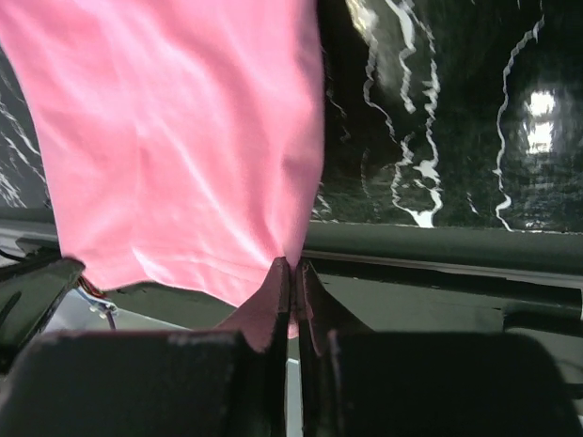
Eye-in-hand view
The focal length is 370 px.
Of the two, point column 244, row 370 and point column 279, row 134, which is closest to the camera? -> point column 244, row 370
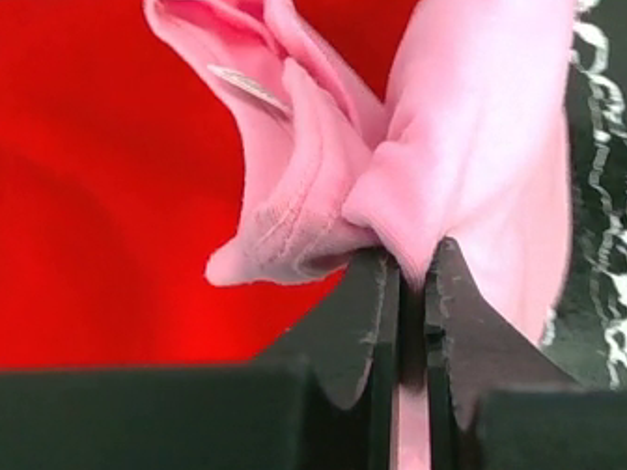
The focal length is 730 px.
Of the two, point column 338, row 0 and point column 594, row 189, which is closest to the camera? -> point column 338, row 0
